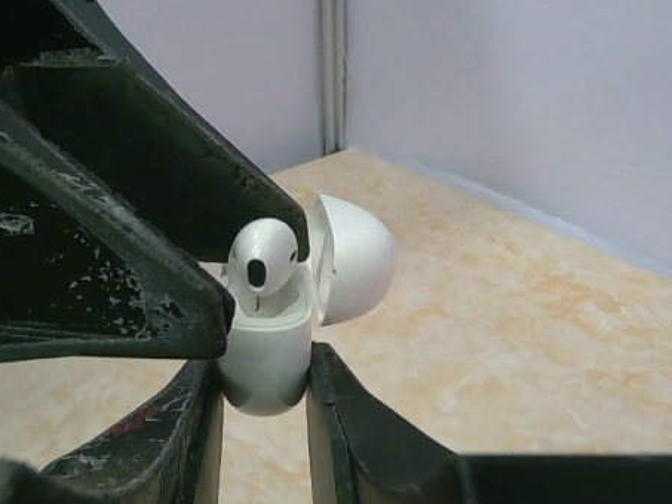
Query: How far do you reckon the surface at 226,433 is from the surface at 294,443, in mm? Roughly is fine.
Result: 52mm
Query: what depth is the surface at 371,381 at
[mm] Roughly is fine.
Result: 472mm
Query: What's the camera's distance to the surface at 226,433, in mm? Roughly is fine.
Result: 425mm
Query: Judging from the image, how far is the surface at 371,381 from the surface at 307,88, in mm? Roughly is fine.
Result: 556mm
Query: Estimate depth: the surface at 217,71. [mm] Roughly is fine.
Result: 787mm
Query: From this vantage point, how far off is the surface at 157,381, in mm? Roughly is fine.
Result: 472mm
